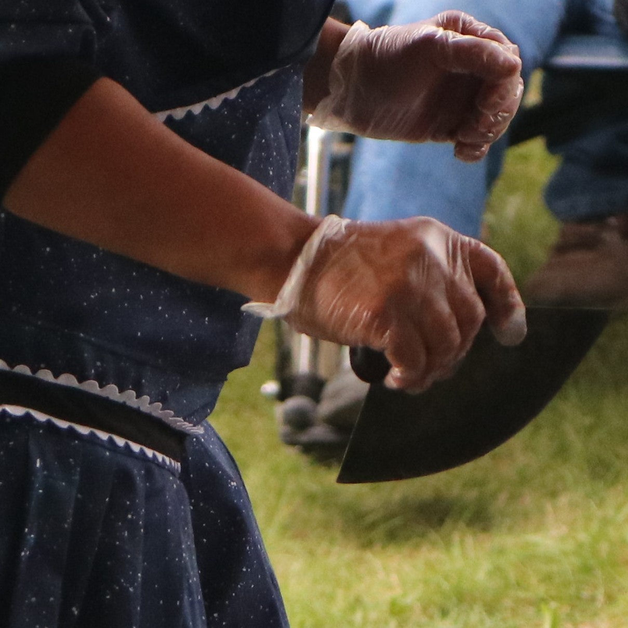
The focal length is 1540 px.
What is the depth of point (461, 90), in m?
1.107
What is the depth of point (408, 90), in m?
1.105
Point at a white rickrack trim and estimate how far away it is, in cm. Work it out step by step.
Position in the image: (209, 101)
Edge pixels: (159, 120), (277, 71)
Size in pixels = sqrt((277 - 159)**2 + (120 - 71)**2) = 128 px
True size ~ 7.8 cm
Depth = focal length * true size / size in pixels = 1540 * 7.8 / 128 = 93.8 cm
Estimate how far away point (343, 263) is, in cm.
87.3
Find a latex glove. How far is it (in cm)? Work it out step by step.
Position in the image: (399, 293)
Edge pixels: (245, 306), (524, 311)
Size in pixels = sqrt((524 - 245)**2 + (311 - 306)**2) = 279 px
True size ~ 15.8 cm
Depth = focal length * true size / size in pixels = 1540 * 15.8 / 279 = 87.2 cm
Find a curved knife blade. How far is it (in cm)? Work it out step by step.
Position in the image: (466, 399)
Edge pixels: (336, 480), (608, 318)
Size in pixels = sqrt((608 - 336)**2 + (480 - 318)**2) = 317 px
True size ~ 20.7 cm
Depth = focal length * true size / size in pixels = 1540 * 20.7 / 317 = 100.6 cm
